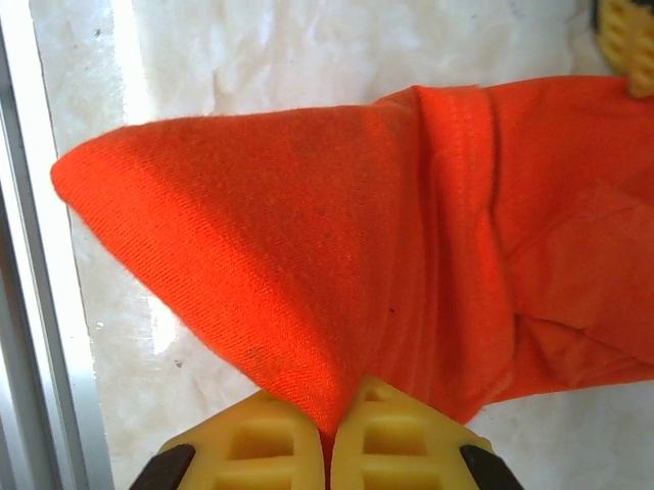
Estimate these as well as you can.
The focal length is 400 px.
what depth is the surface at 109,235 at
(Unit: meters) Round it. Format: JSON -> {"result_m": 0.06}
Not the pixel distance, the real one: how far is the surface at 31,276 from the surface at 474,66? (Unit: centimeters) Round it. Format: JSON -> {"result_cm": 25}
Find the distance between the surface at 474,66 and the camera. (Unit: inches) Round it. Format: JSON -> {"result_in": 8}
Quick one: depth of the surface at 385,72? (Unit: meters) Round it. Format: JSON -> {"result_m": 0.20}
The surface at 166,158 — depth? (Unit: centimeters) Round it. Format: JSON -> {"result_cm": 7}
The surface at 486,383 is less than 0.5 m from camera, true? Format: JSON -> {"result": true}
